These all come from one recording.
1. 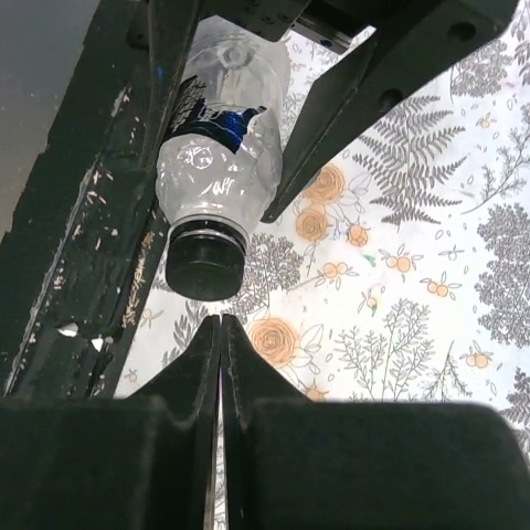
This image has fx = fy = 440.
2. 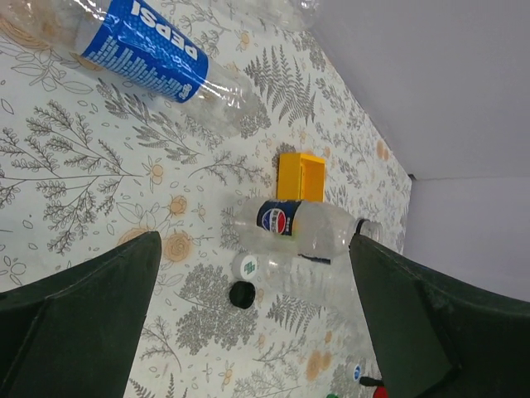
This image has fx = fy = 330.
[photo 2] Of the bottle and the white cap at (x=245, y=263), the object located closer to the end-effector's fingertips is the bottle.
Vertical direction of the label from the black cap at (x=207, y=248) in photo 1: up
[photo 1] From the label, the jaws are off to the right as seen in the photo.
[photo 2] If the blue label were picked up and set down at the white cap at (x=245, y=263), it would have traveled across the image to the right.
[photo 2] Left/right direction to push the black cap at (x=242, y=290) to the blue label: left.
